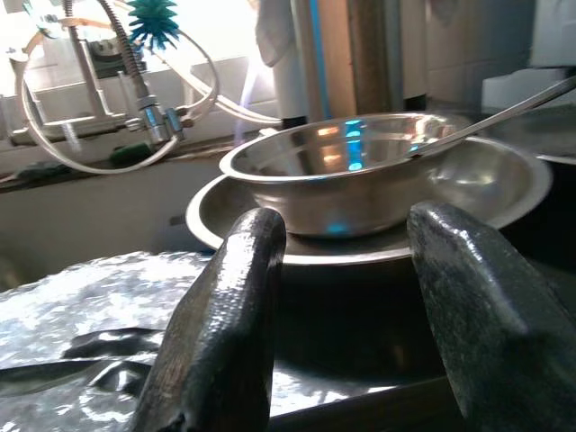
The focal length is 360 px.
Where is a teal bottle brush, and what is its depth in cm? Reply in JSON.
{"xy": [155, 27], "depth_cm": 38.8}
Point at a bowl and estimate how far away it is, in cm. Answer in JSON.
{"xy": [340, 179], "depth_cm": 15.7}
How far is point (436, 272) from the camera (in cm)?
8.0
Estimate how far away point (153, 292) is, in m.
0.16
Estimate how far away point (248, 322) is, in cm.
5.9
